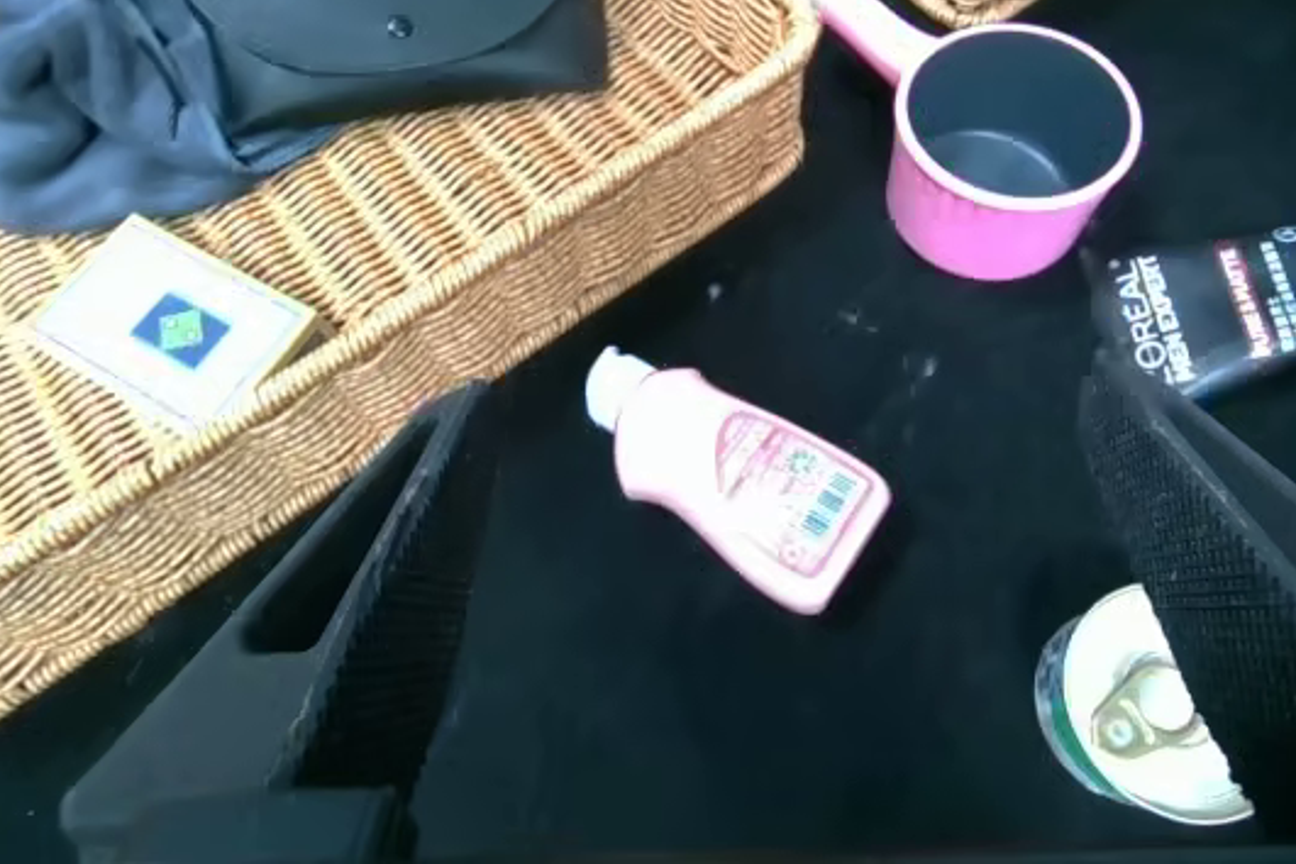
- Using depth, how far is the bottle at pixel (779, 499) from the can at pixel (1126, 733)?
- approximately 121 mm
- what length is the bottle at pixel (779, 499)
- approximately 111 mm
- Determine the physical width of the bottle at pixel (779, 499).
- approximately 46 mm
